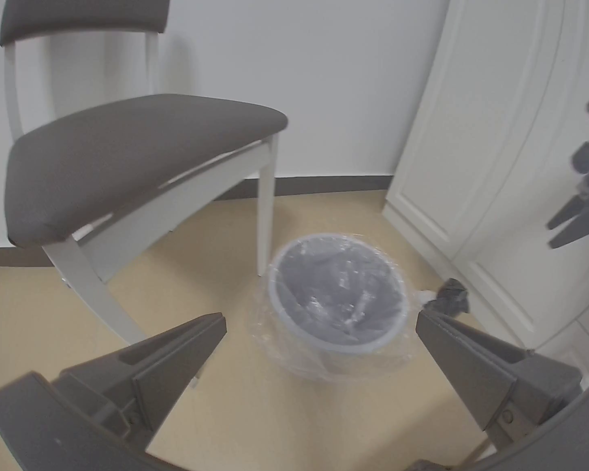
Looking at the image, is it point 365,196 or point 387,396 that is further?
point 365,196

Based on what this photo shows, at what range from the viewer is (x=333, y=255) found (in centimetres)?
40.3

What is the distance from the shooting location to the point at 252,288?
0.572 meters

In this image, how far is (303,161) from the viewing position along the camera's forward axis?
0.857 m

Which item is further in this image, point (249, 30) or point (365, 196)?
point (365, 196)

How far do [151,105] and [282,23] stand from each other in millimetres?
526

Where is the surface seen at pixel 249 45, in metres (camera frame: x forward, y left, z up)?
(0.492, 0.160, 0.584)

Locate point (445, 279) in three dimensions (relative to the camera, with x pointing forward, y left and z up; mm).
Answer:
(642, -545, -176)

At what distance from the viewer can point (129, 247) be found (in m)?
0.162

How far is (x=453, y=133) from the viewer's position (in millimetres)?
497

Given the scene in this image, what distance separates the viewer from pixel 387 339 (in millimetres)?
260

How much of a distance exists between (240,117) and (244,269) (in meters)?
0.452

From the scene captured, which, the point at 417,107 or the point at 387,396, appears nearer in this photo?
the point at 387,396

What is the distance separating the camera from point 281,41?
1.654 ft

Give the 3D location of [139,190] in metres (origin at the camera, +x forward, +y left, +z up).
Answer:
(0.137, 0.118, 0.030)

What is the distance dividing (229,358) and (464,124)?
899 millimetres

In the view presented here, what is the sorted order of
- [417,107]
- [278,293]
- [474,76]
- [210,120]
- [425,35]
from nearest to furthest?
[210,120]
[278,293]
[474,76]
[425,35]
[417,107]

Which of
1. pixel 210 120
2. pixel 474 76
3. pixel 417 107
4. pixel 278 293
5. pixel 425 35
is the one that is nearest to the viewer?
pixel 210 120

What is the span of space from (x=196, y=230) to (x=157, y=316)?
1.056 ft

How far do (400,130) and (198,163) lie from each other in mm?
1036

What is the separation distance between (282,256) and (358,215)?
635 millimetres

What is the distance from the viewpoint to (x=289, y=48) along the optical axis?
1.727 ft

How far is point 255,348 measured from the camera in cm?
45.5
